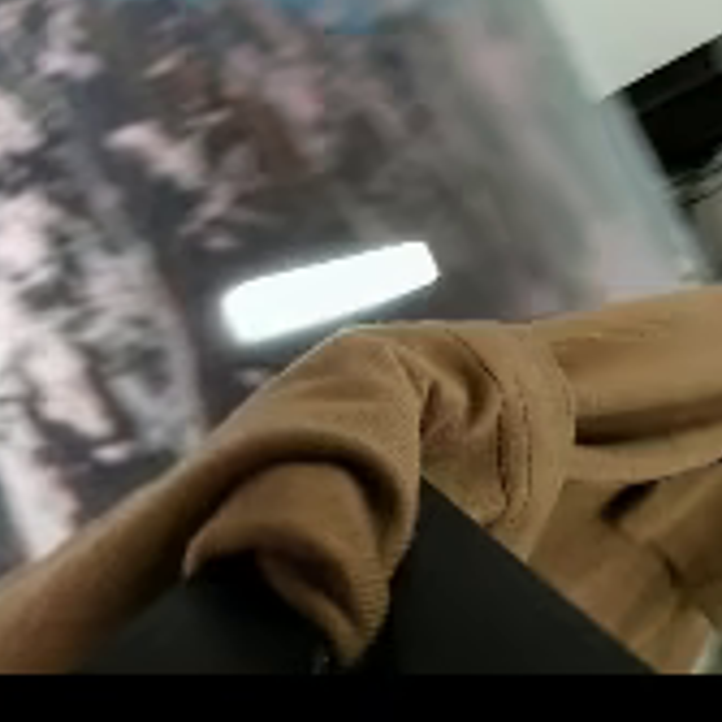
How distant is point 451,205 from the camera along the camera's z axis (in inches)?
32.87

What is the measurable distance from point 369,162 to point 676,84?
2381 millimetres

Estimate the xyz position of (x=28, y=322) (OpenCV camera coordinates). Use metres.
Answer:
(-0.163, -0.019, 0.508)

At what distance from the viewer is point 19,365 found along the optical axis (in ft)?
1.63

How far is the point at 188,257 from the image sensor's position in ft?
1.97

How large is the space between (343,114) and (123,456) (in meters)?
0.36

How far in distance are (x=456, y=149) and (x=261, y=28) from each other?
21.4 cm

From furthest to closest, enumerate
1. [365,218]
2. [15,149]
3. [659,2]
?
[659,2] → [365,218] → [15,149]

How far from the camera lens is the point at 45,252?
1.736 feet

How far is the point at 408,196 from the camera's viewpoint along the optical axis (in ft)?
2.60

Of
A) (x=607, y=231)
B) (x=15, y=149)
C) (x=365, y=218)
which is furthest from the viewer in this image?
(x=607, y=231)

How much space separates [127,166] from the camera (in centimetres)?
59.1

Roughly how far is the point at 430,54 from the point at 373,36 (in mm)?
75

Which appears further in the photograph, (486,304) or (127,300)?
(486,304)

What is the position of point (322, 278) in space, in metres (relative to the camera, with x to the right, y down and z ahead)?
(-0.026, -0.054, 0.683)

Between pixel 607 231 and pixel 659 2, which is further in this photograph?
pixel 659 2

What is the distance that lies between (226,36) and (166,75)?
0.257ft

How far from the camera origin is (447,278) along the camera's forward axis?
2.593 feet

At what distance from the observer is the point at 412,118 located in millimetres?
839

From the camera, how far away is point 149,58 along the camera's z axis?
63.5cm

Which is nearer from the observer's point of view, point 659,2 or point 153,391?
point 153,391

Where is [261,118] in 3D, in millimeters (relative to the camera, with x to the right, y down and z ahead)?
(-67, -163, 695)

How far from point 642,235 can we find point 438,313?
0.41 m
